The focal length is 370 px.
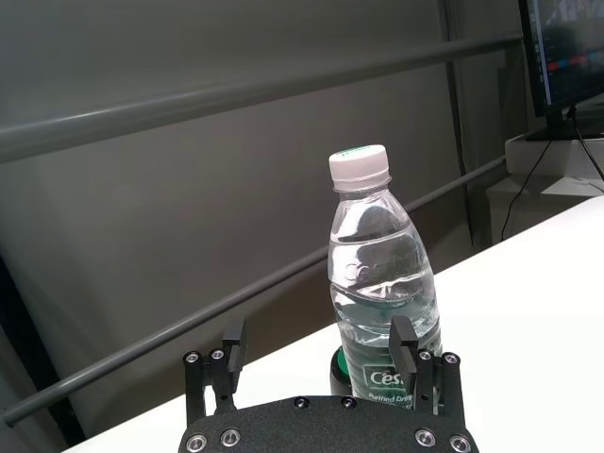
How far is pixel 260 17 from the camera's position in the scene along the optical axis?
0.818 meters

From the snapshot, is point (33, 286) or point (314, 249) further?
point (314, 249)

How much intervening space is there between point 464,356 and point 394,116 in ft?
2.842

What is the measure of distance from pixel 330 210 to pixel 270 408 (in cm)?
90.6

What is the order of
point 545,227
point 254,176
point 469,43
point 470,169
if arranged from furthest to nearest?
1. point 470,169
2. point 469,43
3. point 254,176
4. point 545,227

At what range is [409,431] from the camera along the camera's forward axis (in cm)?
9.7

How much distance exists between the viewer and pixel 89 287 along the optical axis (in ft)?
2.321

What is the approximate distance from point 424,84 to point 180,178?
807 millimetres

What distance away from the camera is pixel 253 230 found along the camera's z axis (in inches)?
34.75

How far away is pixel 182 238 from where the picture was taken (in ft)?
2.598

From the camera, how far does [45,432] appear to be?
26.87 inches

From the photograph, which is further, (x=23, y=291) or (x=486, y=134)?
(x=486, y=134)

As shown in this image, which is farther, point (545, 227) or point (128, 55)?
point (128, 55)

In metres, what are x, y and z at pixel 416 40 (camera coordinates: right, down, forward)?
(0.349, -0.551, 1.089)

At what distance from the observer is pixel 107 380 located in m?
0.761

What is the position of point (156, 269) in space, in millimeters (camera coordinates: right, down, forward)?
(-299, 91, 771)

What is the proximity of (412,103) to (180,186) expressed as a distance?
0.746 meters

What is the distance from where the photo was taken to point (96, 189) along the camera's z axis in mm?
691

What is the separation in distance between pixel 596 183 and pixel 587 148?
8.9 cm

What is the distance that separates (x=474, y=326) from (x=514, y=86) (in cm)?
100.8

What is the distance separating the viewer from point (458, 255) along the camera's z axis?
1393 mm

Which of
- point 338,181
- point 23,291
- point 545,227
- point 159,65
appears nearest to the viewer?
point 338,181

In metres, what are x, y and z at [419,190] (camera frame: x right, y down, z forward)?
(0.389, -0.116, 1.195)
